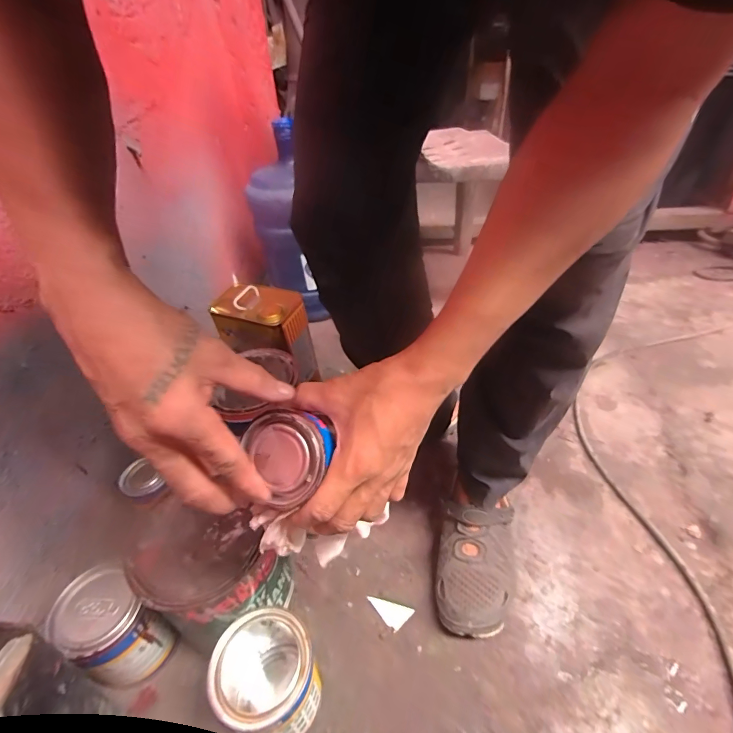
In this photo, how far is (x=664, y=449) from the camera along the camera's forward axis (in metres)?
0.710

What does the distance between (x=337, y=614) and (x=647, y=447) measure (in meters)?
0.627

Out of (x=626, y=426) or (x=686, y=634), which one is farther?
(x=626, y=426)

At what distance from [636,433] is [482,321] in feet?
2.174

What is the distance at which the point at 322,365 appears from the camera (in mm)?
950

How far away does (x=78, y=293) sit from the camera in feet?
0.735

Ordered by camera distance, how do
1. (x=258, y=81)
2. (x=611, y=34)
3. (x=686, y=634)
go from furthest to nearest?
(x=258, y=81), (x=686, y=634), (x=611, y=34)

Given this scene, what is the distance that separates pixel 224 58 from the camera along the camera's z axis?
3.363 feet

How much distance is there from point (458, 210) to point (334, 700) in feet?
4.028

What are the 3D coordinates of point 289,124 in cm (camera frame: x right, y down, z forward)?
(-17.6, -55.2, 87.4)

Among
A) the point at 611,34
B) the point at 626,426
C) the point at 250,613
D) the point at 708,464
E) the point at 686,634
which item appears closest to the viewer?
the point at 611,34

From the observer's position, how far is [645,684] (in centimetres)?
45.6

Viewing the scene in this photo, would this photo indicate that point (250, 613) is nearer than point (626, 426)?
Yes

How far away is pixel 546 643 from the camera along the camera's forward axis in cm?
49.7

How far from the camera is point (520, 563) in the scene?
0.580 m

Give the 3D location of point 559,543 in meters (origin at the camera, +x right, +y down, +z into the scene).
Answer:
(0.300, 0.276, 0.595)

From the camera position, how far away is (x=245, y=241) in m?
1.128

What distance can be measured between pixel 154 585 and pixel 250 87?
4.104ft

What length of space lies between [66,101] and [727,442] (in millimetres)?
1002

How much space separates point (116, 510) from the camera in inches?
23.06

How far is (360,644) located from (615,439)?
0.586 metres

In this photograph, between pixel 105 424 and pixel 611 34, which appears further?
pixel 105 424

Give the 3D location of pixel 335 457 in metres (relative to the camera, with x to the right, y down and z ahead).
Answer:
(-0.023, 0.068, 0.284)
